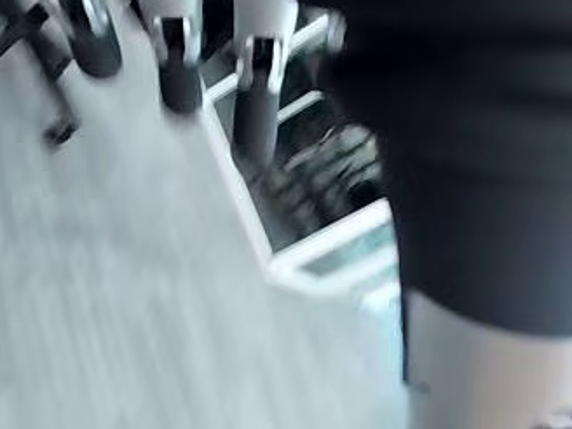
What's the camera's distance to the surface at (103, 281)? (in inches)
51.7 inches.
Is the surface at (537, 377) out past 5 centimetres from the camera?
Yes
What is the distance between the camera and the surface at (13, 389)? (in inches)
It's roughly 36.6 inches from the lens.
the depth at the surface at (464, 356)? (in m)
It's about 0.075 metres away.
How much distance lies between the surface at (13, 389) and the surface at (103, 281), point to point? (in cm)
Estimated: 41.0 centimetres.
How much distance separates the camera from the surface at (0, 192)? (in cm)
114.2 centimetres from the camera.
